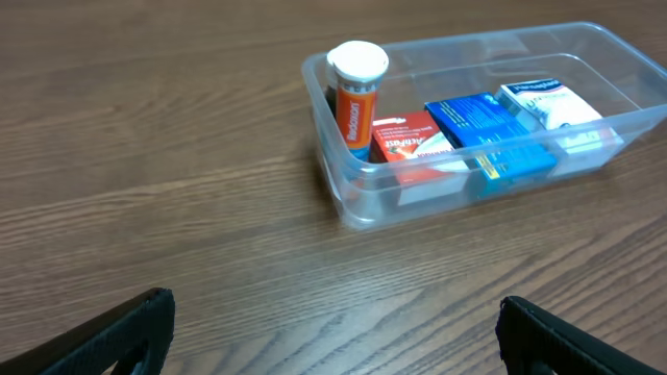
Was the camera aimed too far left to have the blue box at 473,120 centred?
Yes

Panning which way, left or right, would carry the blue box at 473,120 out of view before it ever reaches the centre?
Left

